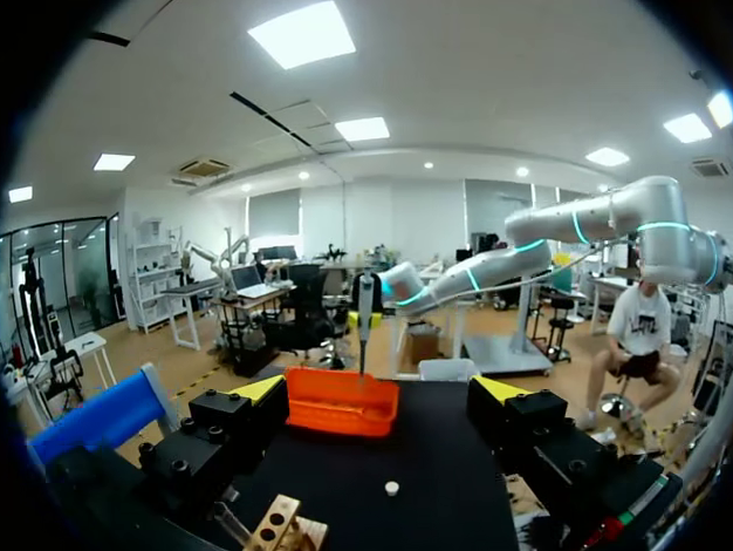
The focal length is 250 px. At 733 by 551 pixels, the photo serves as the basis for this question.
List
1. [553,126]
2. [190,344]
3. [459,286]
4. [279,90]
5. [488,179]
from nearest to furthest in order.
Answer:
[459,286] < [279,90] < [553,126] < [190,344] < [488,179]

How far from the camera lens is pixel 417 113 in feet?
7.58

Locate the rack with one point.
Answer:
(276,529)

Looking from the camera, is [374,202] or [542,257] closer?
[542,257]

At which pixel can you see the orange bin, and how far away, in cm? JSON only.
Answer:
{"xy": [342, 400], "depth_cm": 60.1}

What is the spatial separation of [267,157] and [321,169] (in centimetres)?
103.4

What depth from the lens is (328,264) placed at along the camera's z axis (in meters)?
4.33

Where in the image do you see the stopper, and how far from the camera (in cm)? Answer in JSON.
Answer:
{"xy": [390, 489], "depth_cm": 30.0}

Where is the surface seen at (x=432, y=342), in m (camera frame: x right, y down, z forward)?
(0.620, 0.631, 2.218)

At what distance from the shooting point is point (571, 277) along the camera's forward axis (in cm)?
172.5

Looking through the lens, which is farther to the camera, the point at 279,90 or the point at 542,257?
the point at 279,90

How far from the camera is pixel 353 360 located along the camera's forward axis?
7.754 ft

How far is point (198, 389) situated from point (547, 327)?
13.876ft

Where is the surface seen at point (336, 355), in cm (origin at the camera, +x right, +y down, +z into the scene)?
(-29.5, 78.0, 232.8)

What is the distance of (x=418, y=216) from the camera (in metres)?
5.00

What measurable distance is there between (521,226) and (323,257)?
434.2 cm

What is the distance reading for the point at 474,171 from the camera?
4119mm

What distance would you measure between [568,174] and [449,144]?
2371 mm

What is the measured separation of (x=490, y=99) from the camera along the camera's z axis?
176.5 cm

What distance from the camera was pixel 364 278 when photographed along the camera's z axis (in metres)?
0.47
